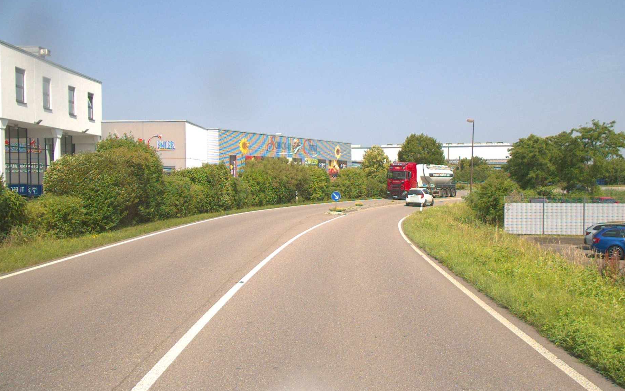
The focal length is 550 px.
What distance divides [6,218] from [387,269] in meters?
9.00

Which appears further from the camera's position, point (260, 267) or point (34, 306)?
point (260, 267)

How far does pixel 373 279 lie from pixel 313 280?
1.09 m

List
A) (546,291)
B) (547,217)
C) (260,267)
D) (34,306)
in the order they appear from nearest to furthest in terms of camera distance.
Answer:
(34,306) < (546,291) < (260,267) < (547,217)

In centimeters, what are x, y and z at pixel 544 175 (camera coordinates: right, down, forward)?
(2647, -217, 6183)

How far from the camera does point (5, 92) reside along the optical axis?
113ft

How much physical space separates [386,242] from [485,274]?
790cm

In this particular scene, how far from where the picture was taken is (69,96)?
42673 mm

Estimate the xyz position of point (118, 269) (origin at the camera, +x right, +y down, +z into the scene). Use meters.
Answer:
(-3.61, 1.31, 10.25)

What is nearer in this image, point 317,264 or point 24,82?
point 317,264

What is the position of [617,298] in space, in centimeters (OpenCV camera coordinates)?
(428, 137, 760)

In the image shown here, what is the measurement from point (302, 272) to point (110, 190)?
31.1 ft

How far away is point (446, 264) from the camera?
11902mm

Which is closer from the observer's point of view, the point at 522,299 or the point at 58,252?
the point at 522,299

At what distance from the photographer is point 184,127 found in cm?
4810

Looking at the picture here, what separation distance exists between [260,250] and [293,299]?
6.17m

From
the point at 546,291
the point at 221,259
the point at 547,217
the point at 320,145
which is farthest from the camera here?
the point at 320,145

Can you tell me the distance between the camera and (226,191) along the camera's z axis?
3183 centimetres

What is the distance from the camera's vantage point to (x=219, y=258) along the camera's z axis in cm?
1210

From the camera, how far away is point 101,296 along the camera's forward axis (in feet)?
25.3

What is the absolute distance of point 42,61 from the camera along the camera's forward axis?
128 feet

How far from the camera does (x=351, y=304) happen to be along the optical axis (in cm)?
751

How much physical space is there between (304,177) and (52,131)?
766 inches
